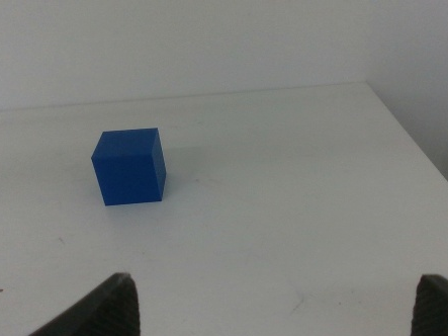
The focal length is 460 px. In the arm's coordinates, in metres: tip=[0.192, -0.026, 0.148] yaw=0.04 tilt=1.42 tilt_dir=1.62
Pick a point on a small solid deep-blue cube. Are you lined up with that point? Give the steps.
Small solid deep-blue cube: pixel (129, 166)
Going straight down, the gripper lands: below the picture
Gap right in the picture ≈ -0.118 m
Gap up in the picture ≈ 0.259 m
Picture right, in the arm's axes = (cos(yaw), sin(yaw)) = (cos(0.04), sin(0.04)) = (0.999, 0.040)
Picture up, in the arm's axes = (-sin(yaw), cos(yaw)) = (-0.040, 0.999)
Move = gap right × picture right + gap up × picture up = -0.118 × (0.999, 0.040) + 0.259 × (-0.040, 0.999) = (-0.128, 0.254) m
New position = tip + move = (0.192, -0.026) + (-0.128, 0.254) = (0.064, 0.228) m
Distance to move = √((-0.128)² + 0.254²) = 0.284 m
Lined up (within 0.02 m)? 0.284 ≥ 0.02, so no
